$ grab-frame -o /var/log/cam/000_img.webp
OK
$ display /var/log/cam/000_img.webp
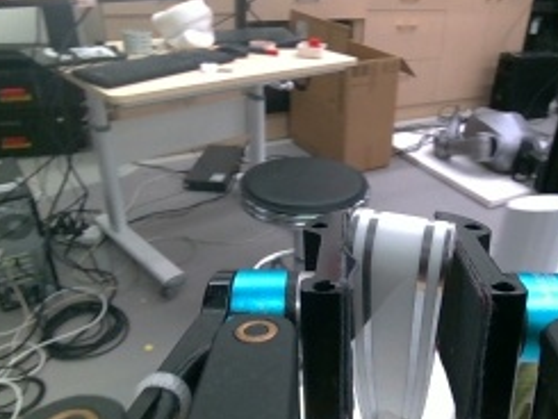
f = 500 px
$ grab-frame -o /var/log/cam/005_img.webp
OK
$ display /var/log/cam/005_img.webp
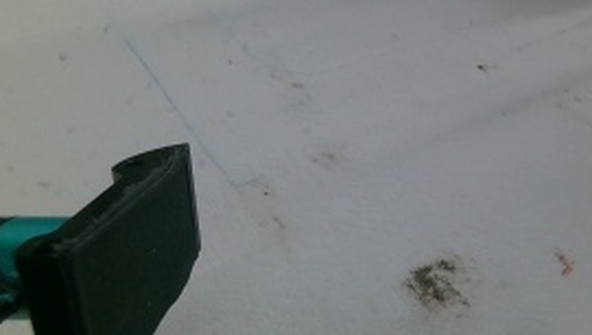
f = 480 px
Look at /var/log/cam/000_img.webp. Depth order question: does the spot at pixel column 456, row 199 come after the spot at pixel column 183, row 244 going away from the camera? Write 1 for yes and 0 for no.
1
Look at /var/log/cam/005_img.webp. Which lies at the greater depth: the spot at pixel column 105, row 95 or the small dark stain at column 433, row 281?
The spot at pixel column 105, row 95 is further.
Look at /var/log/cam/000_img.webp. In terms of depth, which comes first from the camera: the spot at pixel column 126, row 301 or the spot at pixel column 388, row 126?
The spot at pixel column 126, row 301 is closer to the camera.
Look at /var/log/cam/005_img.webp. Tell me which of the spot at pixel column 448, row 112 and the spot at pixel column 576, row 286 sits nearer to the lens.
The closer one is the spot at pixel column 576, row 286.
